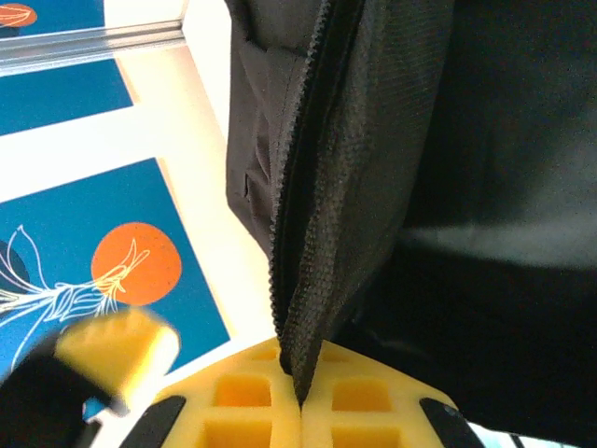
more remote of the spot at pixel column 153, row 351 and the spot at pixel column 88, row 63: The spot at pixel column 88, row 63
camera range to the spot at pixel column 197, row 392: 0.06 m
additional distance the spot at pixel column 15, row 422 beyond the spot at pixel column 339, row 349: 0.09 m
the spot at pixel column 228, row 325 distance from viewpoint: 0.78 m
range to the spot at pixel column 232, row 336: 0.78 m
